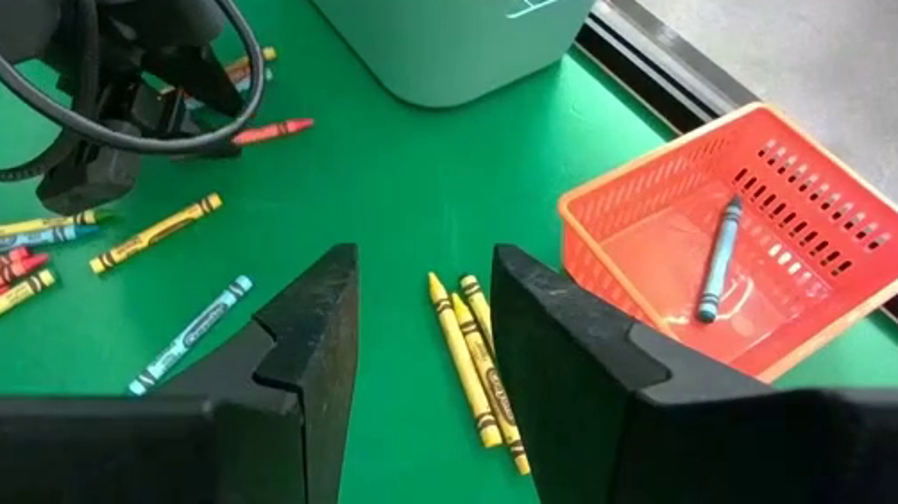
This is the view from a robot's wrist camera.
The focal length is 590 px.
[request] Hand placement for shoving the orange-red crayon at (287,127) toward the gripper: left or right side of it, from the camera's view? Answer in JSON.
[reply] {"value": "left"}
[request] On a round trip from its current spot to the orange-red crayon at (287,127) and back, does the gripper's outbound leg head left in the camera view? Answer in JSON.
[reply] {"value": "yes"}
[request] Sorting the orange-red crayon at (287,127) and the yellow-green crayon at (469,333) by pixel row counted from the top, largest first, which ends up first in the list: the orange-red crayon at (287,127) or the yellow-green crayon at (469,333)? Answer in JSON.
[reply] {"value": "the yellow-green crayon"}
